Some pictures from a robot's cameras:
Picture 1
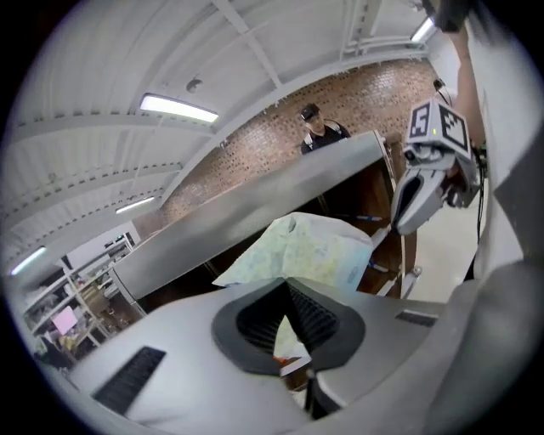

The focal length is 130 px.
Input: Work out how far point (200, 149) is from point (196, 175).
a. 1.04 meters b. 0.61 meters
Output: b
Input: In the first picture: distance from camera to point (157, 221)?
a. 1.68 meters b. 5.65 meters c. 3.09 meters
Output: c
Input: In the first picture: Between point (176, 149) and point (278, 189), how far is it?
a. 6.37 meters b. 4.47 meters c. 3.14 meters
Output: c
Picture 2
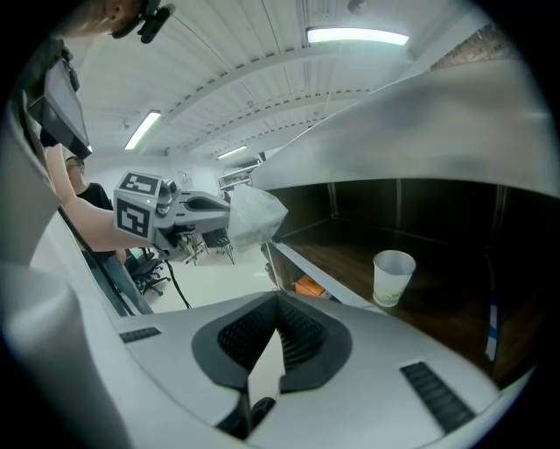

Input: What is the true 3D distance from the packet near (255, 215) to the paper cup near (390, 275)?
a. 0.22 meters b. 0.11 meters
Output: a
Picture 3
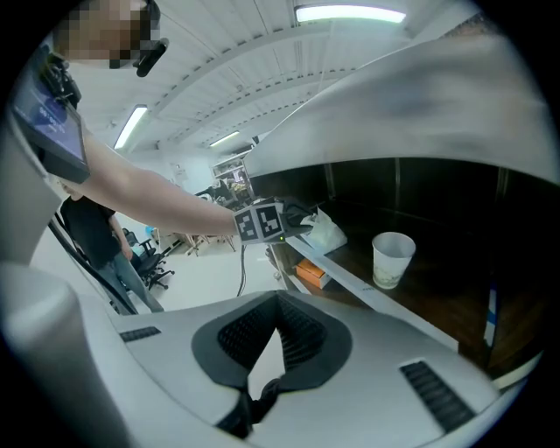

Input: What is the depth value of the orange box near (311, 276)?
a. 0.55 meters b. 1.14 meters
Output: a
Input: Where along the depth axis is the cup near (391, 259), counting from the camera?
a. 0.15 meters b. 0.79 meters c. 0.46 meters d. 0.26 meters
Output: a
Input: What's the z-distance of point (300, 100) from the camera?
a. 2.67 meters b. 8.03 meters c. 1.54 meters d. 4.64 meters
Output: a
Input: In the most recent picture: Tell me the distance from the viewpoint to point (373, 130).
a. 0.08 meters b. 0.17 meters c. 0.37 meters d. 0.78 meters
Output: a
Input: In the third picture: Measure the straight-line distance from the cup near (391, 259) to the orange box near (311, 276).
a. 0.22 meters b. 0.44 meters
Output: b
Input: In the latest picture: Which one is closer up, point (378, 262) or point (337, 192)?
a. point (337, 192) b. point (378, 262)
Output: b
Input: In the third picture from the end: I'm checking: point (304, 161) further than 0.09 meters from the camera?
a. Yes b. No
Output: a
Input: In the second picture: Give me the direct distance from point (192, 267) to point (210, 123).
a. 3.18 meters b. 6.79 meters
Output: a
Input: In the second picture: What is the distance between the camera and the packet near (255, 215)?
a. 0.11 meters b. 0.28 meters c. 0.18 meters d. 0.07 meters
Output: c
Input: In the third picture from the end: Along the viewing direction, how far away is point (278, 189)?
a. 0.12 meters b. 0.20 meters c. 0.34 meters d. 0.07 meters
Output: b
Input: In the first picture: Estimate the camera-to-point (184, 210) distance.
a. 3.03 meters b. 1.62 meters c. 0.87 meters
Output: a
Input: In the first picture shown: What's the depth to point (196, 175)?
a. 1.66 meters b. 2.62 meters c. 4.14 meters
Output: b
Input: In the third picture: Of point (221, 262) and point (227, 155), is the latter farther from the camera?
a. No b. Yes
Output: b
